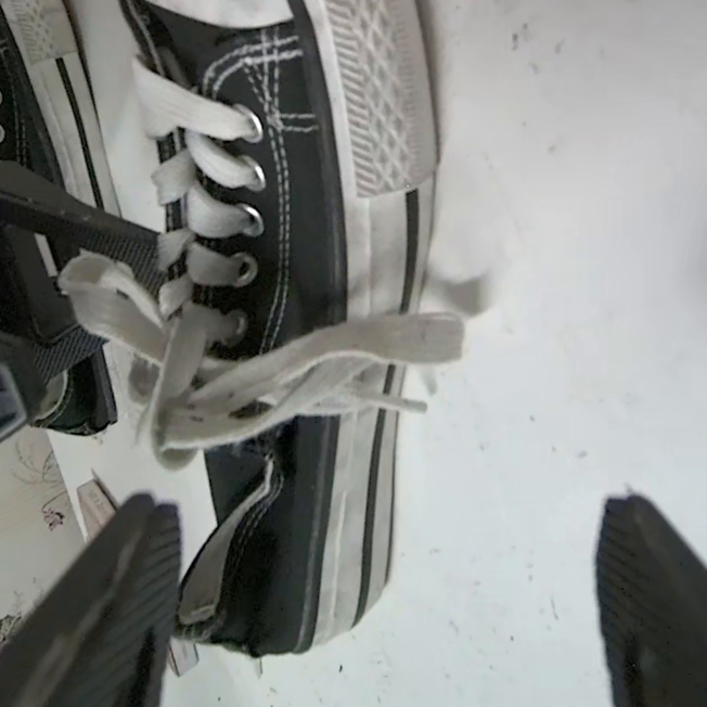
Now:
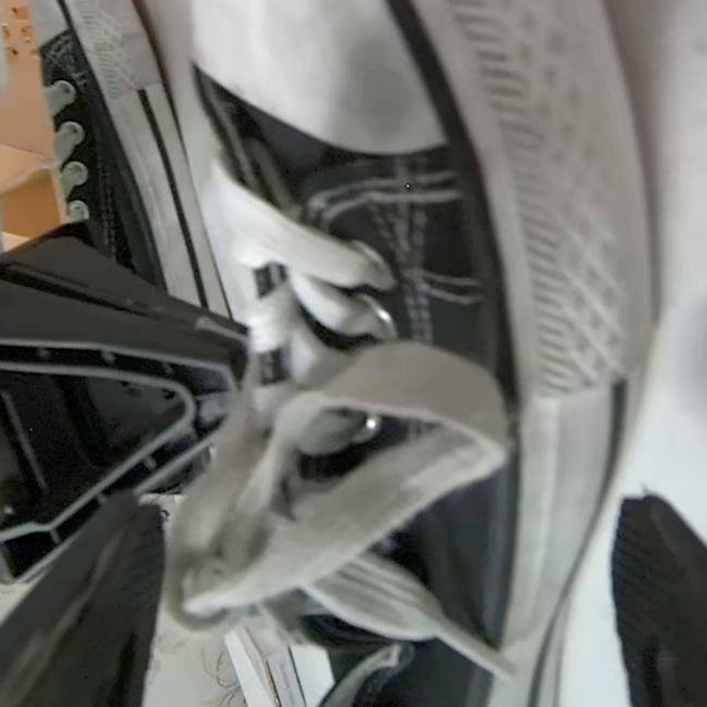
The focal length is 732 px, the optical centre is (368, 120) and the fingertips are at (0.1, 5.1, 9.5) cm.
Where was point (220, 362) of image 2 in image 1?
[139, 243]
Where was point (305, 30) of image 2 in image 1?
out of view
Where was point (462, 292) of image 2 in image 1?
[305, 124]
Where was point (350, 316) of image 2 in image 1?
[232, 169]
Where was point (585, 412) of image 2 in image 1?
[388, 212]
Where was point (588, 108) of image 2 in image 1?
out of view
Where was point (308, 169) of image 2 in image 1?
[202, 58]
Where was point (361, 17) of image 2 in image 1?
out of view
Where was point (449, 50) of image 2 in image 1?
out of view
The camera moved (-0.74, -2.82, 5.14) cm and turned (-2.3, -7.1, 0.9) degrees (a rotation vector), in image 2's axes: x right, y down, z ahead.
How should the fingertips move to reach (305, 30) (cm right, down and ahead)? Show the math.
In image 1: out of view, so can't triangulate
Estimated depth ≈ 10.1 cm
Right of the camera = (x − centre x) × depth / focal length = (305 − 368) × 10.1 / 732 = -0.9 cm
Down from the camera = (y − centre y) × depth / focal length = (30 − 120) × 10.1 / 732 = -1.2 cm
From the fingertips = (right, down, depth) − fingertips = (-0.9, -1.2, 10.1) − (0.1, 5.1, 9.5) = (-1.0, -6.3, 0.6) cm
Between the fingers? no
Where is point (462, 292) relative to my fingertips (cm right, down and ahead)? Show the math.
In image 1: (305, 124)
Lens distortion: small
Corrected for the turn = (305, 124) rotated by (2.3, 7.1, -0.9) degrees = (396, 95)
Parallax in y = 95 − 292 = -197 px
Pixels from centre = 95 − 120 = -25 px
Depth = (focal length × move down − pixels from centre × move ahead) / parallax = (732 × (-2.82) − (-25) × 5.14) / (-197) = (-2064.24 − (-128.5)) / (-197) = -1935.74 / (-197) = 9.8 cm
Right of the camera = (x − centre x) × depth / focal length = (462 − 368) × 9.8 / 732 = 1.3 cm
Down from the camera = (y − centre y) × depth / focal length = (292 − 120) × 9.8 / 732 = 2.3 cm
From the fingertips = (right, down, depth) − fingertips = (1.3, 2.3, 9.8) − (0.1, 5.1, 9.5) = (1.2, -2.8, 0.3) cm
Between the fingers? no
